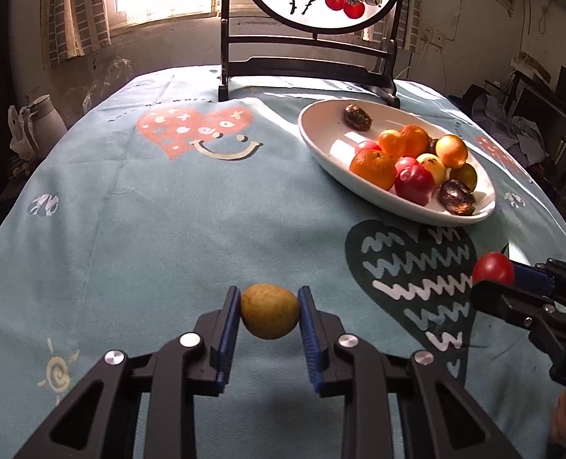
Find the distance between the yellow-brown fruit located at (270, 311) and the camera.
~10.4 centimetres
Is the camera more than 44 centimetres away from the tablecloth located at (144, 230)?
No
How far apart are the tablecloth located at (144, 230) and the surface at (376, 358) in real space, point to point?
~17.9 centimetres
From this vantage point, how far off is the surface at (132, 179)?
~21.1 centimetres
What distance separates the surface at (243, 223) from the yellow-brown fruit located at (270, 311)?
~10.2 centimetres
